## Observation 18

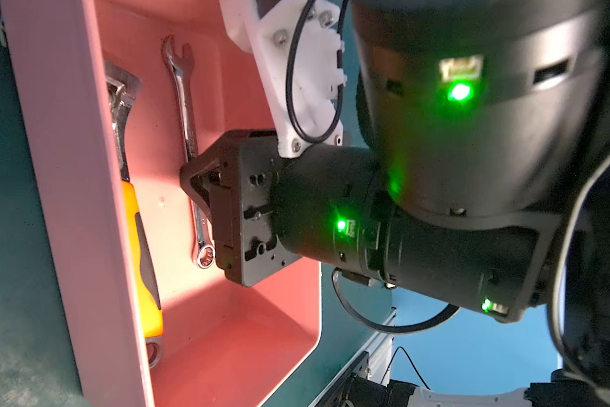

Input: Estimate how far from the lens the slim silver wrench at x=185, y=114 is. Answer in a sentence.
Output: That's 226 mm.
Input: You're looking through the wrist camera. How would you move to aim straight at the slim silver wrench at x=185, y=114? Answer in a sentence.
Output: Jog 71 mm left and 44 mm up.
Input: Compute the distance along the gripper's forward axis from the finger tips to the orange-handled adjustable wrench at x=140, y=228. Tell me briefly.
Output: 113 mm.
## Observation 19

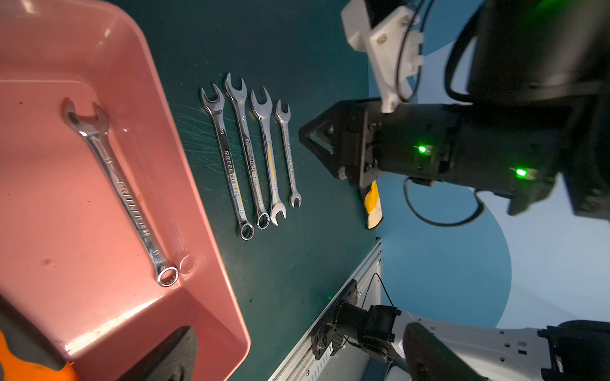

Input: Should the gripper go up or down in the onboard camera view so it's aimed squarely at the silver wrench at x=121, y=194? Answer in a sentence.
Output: That's a move up.
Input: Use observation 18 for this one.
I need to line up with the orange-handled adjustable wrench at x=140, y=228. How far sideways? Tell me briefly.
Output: Approximately 90 mm left.
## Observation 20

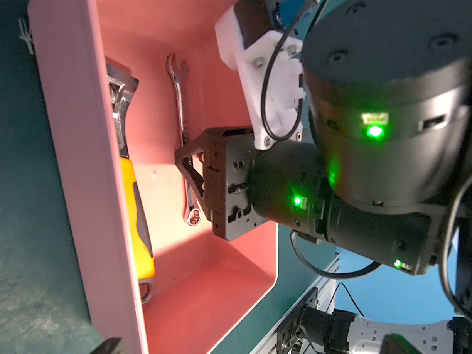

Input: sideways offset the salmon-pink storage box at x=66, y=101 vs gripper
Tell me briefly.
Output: Should be 102 mm left.
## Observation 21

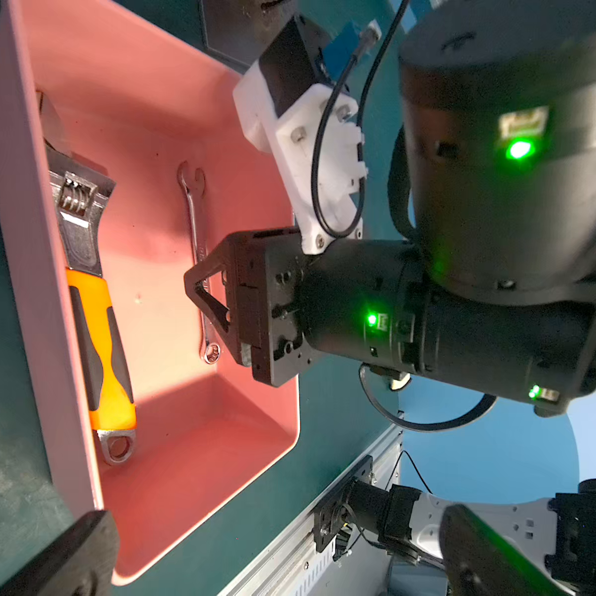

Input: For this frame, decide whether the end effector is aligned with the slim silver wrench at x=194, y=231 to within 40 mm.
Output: No.
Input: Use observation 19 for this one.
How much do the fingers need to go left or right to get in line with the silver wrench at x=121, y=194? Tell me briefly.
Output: For the silver wrench at x=121, y=194: 144 mm left.
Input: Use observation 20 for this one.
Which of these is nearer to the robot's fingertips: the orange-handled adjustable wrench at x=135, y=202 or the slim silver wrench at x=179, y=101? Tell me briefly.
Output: Nearer: the orange-handled adjustable wrench
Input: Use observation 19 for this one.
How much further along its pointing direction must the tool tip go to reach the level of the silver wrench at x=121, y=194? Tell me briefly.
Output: 91 mm in the pointing direction.
